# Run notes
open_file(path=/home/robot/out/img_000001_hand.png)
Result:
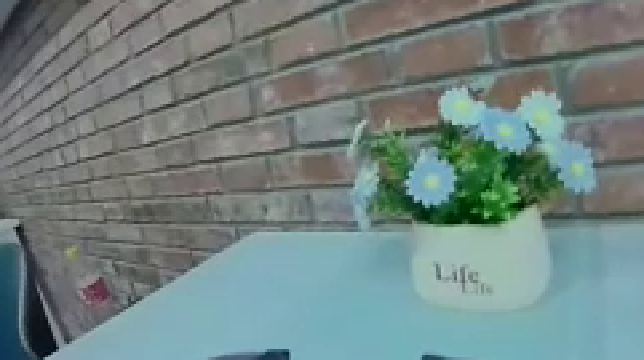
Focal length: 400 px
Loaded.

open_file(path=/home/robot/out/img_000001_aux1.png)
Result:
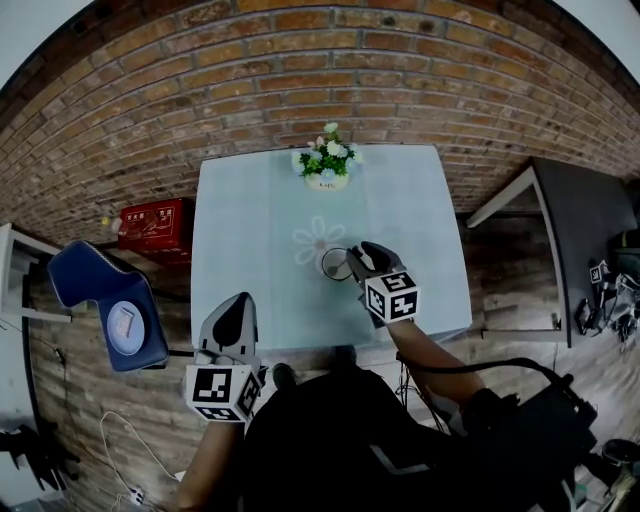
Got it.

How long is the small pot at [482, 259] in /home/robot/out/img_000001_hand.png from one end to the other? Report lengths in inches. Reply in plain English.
It's about 4.5 inches long.
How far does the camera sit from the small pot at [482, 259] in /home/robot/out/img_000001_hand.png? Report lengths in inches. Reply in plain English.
It's about 11.7 inches away.
